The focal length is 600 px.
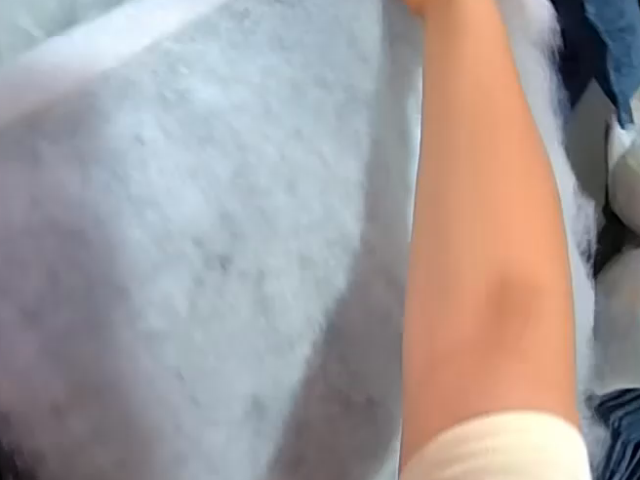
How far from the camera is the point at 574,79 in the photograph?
37.38 inches

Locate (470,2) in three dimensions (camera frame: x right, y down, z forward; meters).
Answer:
(0.111, -0.167, 0.391)

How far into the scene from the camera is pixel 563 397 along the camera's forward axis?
0.939ft

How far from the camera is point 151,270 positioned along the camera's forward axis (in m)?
0.299

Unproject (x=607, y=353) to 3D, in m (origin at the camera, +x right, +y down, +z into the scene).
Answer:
(0.519, 0.186, 0.965)

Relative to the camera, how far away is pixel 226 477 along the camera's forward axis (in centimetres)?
31.4

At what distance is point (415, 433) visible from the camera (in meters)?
0.294

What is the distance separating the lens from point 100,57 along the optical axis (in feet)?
0.944

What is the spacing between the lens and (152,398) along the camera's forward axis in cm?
28.8

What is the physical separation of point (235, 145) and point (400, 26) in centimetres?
22.8

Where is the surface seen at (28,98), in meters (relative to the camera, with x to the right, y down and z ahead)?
(-0.141, -0.073, 0.265)

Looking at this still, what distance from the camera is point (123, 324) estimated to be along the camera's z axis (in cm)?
28.4

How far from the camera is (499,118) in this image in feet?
1.156
